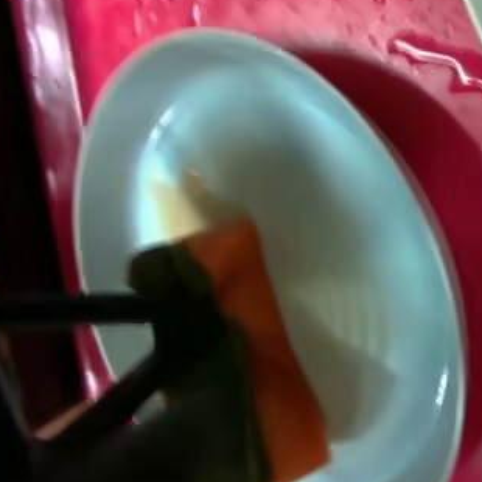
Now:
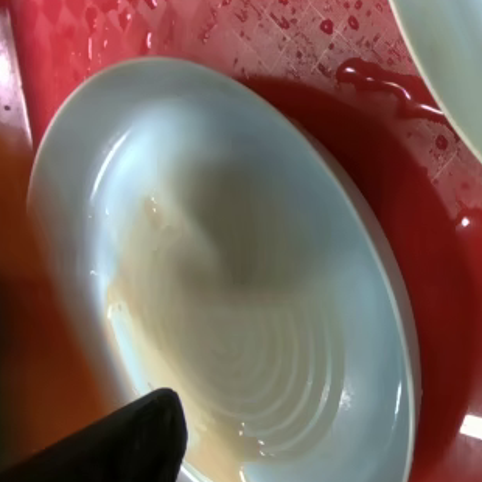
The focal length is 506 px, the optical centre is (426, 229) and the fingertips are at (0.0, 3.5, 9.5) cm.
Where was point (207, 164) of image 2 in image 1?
[251, 136]
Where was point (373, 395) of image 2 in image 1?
[415, 381]
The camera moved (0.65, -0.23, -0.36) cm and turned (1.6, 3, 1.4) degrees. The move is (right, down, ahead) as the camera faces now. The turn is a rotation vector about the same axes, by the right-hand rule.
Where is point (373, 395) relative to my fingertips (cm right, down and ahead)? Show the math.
Match in image 1: (415, 381)
Lens distortion: small
Without the rotation = (415, 381) rotated by (-1.6, -3, -1.4) degrees = (392, 397)
Parallax in x = 392 - 373 = 19 px
Pixels from centre = 392 - 426 = -34 px
Depth = (focal length · move right - pixels from centre · move ahead) / parallax = (506 · 0.65 - (-34) · (-0.36)) / 19 = (328.9 - 12.24) / 19 = 316.66 / 19 = 16.7 cm
Right of the camera = (x - centre x) · depth / focal length = (373 - 426) · 16.7 / 506 = -1.7 cm
Down from the camera = (y - centre y) · depth / focal length = (395 - 229) · 16.7 / 506 = 5.5 cm
From the fingertips = (right, down, depth) - fingertips = (-1.7, 5.5, 16.7) - (0.0, 3.5, 9.5) = (-1.7, 2.0, 7.2) cm
Would the fingertips close on that exact spot? no
